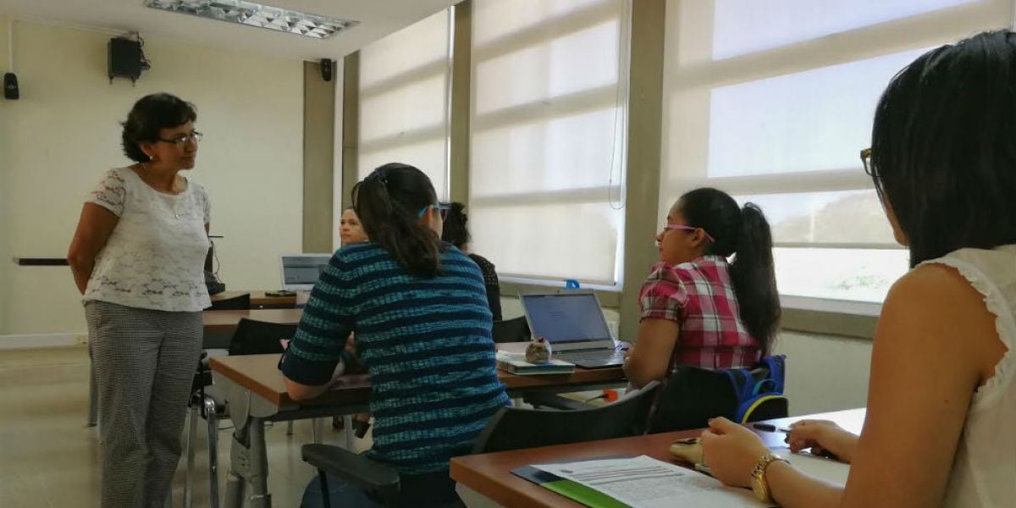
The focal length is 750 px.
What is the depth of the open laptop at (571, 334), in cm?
262.7
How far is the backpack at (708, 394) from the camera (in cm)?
177.0
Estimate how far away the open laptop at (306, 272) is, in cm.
472.3
